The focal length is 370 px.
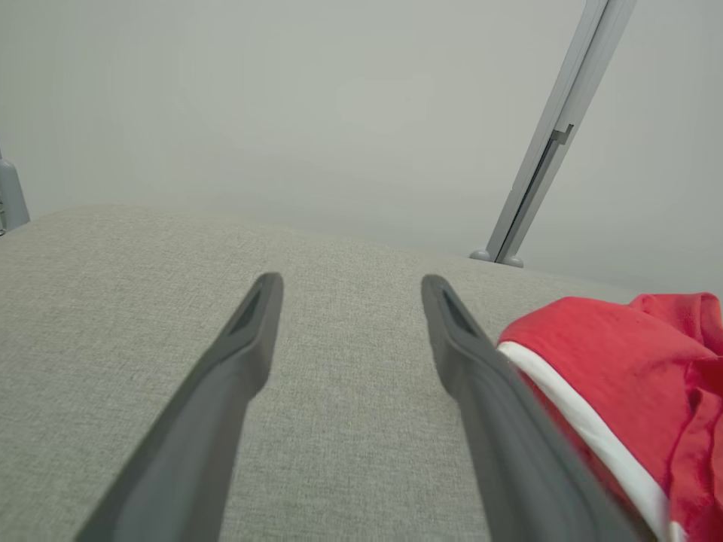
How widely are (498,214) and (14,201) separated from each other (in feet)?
3.232

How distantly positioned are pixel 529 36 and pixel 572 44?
6.8cm

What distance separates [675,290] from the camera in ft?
2.497

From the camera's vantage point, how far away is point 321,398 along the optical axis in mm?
222

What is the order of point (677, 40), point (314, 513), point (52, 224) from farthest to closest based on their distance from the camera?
point (677, 40)
point (52, 224)
point (314, 513)

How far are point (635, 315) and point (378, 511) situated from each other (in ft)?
0.622

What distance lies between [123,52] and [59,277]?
1.646ft

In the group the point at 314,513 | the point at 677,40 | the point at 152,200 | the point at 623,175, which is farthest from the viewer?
the point at 152,200

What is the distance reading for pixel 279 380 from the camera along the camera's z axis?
229 millimetres

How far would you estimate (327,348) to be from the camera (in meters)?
0.258

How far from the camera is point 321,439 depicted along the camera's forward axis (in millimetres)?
201

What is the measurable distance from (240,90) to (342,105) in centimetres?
17.2

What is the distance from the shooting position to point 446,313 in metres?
0.089

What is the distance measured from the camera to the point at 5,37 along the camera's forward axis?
0.579m

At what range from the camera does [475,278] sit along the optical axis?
1.266 feet

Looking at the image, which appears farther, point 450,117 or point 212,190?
point 212,190

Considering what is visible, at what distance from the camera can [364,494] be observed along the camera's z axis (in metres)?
0.181

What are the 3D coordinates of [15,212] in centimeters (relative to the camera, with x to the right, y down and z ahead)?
(-73.2, -12.3, 75.4)

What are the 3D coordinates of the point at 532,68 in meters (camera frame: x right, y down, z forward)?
(0.270, -0.320, 0.562)

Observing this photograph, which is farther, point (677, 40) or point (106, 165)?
point (106, 165)

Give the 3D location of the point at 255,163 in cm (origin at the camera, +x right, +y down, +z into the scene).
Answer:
(-19.4, -19.8, 67.3)

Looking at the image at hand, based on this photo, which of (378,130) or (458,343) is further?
(378,130)

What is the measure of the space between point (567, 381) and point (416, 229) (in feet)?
1.836
